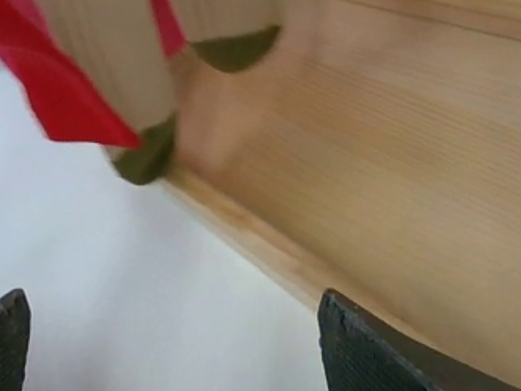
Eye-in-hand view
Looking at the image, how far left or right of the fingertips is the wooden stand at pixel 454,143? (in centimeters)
16.9 to the right
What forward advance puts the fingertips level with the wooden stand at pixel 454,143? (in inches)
7.6
